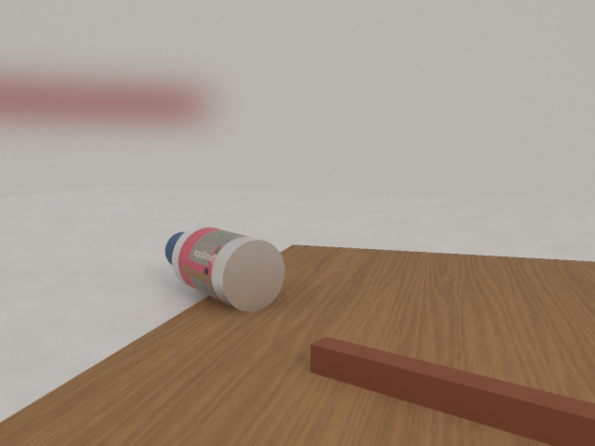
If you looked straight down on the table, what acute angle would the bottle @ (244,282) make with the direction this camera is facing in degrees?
around 37°
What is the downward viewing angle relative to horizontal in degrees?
around 8°
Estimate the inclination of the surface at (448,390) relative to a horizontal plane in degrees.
around 90°
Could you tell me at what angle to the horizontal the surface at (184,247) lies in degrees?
around 61°
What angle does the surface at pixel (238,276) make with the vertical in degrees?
around 0°
